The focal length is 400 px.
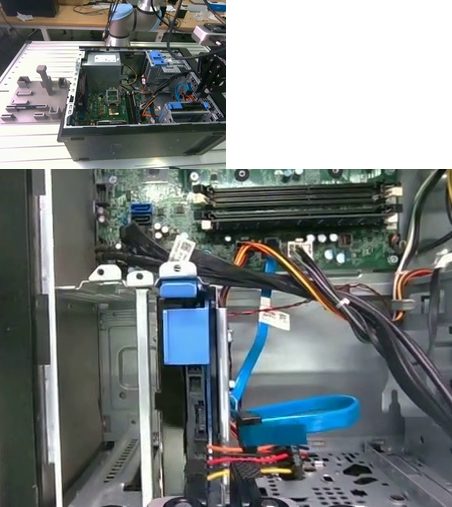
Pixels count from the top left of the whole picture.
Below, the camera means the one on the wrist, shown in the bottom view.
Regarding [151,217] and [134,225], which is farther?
[151,217]

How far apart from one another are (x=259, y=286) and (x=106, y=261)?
0.119 meters

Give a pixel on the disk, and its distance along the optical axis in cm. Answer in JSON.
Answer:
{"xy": [198, 401], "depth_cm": 19.4}

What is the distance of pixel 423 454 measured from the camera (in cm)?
31.5

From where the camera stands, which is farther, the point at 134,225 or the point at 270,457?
the point at 134,225

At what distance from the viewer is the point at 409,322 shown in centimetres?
30.4

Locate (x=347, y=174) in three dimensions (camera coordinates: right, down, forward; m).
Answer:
(0.097, -0.132, 0.328)

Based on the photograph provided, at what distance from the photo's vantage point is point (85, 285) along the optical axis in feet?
0.615

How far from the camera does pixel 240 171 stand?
322 millimetres

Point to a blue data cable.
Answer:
[297,416]

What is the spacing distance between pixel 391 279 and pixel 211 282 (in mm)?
162

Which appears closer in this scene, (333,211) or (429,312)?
(429,312)

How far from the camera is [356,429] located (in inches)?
13.91

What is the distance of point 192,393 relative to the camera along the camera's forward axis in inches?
7.63

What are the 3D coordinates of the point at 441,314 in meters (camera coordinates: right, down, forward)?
(0.144, -0.016, 0.280)

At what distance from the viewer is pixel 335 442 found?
35.4cm

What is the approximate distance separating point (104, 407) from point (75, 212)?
0.538ft

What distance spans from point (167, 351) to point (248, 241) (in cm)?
14.7

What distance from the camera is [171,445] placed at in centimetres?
19.4
